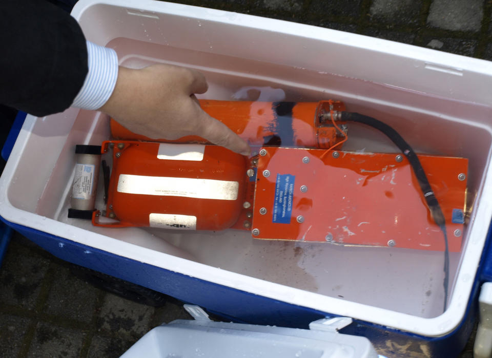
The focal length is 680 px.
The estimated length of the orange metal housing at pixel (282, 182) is 463 mm.
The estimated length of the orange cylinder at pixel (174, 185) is 178 mm.
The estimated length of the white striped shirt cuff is 68 mm.
